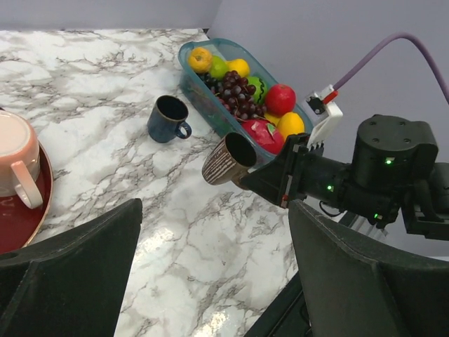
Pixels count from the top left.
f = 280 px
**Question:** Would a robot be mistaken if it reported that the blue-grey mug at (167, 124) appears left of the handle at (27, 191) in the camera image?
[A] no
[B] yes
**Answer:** [B]

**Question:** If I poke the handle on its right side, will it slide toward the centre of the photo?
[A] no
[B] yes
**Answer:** [A]

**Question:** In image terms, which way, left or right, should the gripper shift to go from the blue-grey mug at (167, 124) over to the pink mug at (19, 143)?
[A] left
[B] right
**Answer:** [A]

